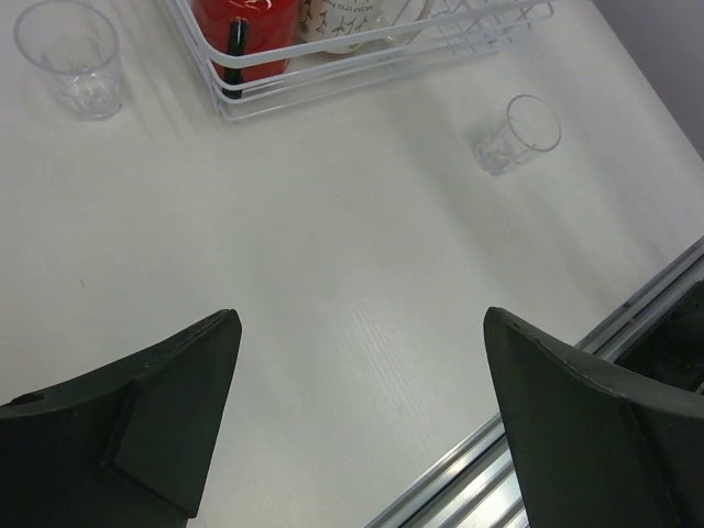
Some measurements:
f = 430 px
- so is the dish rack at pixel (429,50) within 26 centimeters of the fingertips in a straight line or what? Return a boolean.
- false
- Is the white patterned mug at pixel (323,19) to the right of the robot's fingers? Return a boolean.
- false
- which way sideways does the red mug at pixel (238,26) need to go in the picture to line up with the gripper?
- right
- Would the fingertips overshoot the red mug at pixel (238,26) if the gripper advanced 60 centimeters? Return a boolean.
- true
